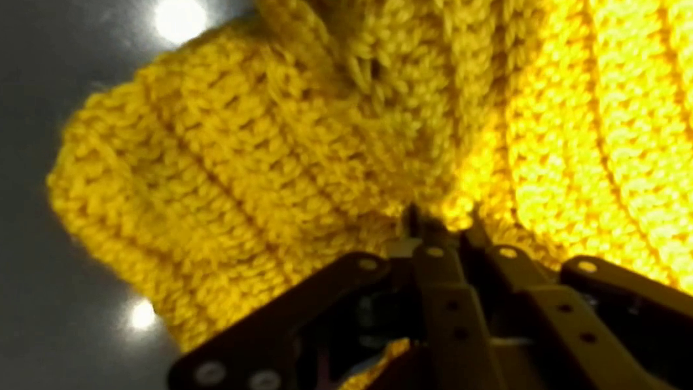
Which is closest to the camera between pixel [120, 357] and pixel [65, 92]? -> pixel [65, 92]
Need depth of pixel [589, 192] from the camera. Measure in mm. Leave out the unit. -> 153
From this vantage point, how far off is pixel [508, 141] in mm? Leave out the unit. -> 147
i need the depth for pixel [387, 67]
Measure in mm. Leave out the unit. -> 129
